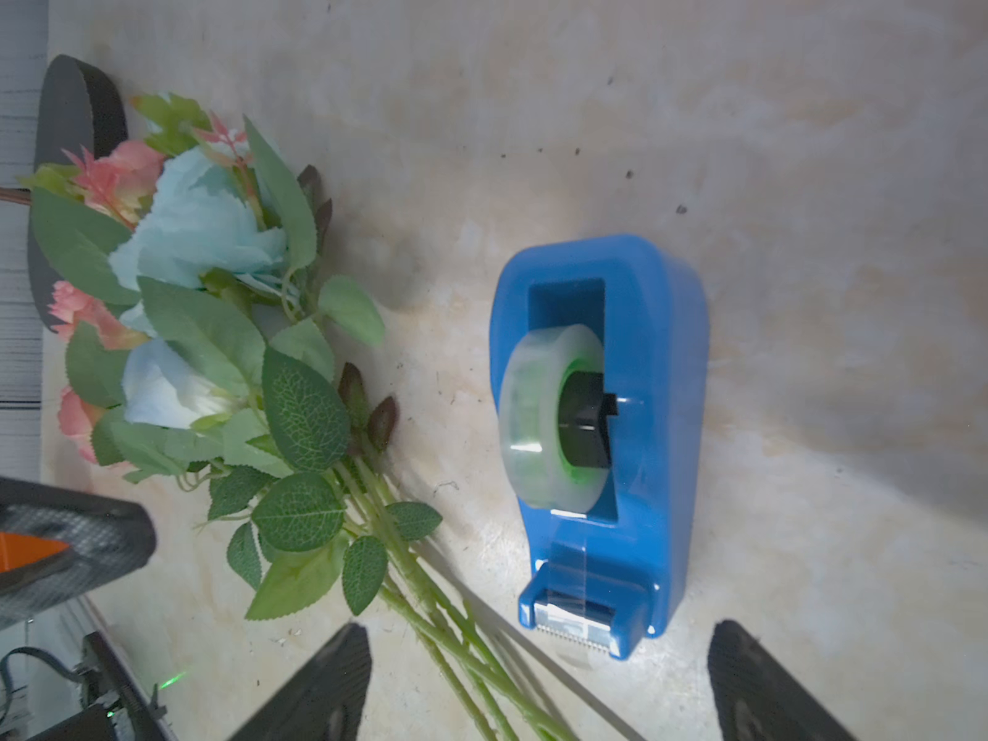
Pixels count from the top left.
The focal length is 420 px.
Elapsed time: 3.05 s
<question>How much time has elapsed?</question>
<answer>3.05 seconds have elapsed.</answer>
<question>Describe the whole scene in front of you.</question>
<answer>A blue tape dispenser with a roll of clear tape stands on a pale, mottled surface. To its left lies a bunch of pink, pale blue and white flowers with green leaves and long stems. Dark, blurry parts show at the left and bottom edges, with a round dark object and some dark equipment at the far left.</answer>
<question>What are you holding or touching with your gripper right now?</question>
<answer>Your gripper doesn't appear to be holding or touching anything.</answer>
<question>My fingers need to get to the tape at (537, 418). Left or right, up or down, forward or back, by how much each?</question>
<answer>Approximately 0.2cm to the left, 3.7cm up and 2.1cm forward.</answer>
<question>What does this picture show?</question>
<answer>A blue tape dispenser holding a roll of clear tape sits on a pale, mottled surface beside a bunch of artificial-looking flowers.</answer>
